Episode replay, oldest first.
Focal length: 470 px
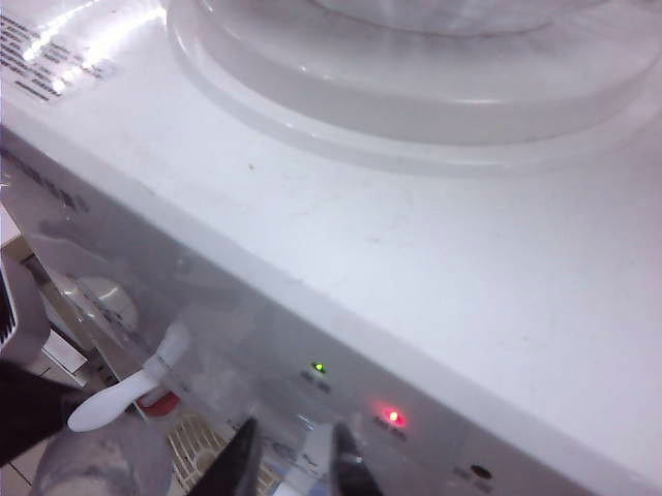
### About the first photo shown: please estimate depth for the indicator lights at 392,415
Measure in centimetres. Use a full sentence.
Measured from the camera, the indicator lights at 392,415 is 12.1 cm away.

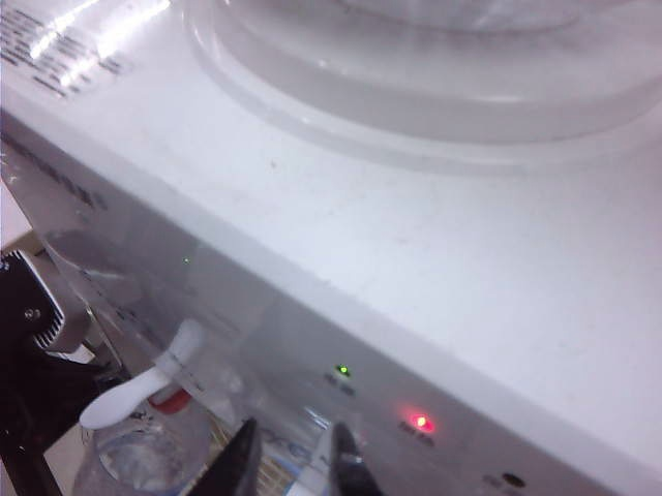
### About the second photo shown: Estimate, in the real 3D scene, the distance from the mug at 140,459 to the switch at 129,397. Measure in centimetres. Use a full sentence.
distance from the mug at 140,459 to the switch at 129,397 is roughly 5.1 cm

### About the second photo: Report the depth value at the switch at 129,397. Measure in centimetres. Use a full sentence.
From the lens, the switch at 129,397 is about 25.2 cm away.

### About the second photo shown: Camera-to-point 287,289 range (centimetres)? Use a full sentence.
The distance from the camera to point 287,289 is 11.9 cm.

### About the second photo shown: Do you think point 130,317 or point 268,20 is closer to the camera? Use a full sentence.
Between point 130,317 and point 268,20, the one that comes first in depth is point 268,20.

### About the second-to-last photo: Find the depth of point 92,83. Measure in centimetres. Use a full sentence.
Point 92,83 sits 16.7 cm from the camera.

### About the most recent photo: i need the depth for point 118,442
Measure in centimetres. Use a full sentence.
Point 118,442 appears at a camera distance of 27.1 cm.

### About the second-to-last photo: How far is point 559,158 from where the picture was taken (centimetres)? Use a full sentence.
Point 559,158 is at a depth of 15.1 cm.

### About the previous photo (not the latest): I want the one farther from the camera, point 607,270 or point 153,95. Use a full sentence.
Of point 607,270 and point 153,95, the one sitting further away is point 153,95.

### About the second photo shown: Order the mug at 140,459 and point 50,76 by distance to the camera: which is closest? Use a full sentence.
The nearer to the camera, of the mug at 140,459 and point 50,76, is point 50,76.

